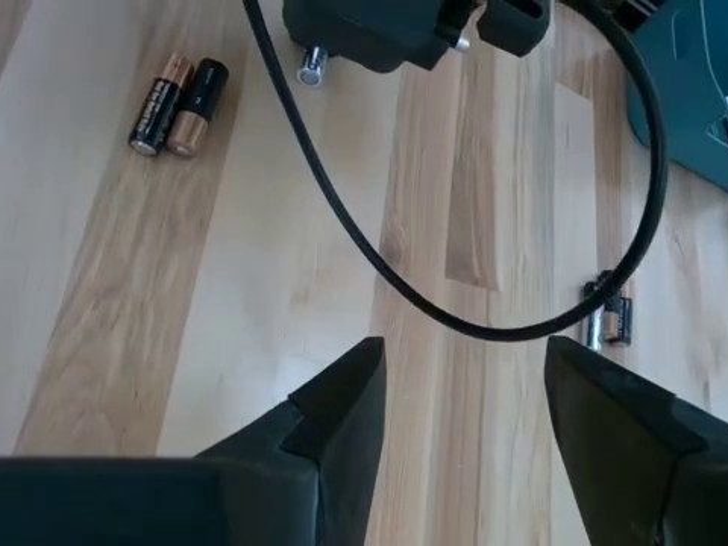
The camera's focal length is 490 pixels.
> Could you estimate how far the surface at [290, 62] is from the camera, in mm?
around 274 millimeters
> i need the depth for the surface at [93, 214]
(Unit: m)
around 0.218 meters
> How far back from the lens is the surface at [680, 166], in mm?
around 420 millimeters
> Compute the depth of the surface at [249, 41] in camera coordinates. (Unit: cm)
around 26.7 centimeters
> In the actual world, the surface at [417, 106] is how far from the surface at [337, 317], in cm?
around 14.5 centimeters
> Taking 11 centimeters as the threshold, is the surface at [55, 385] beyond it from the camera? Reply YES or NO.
YES
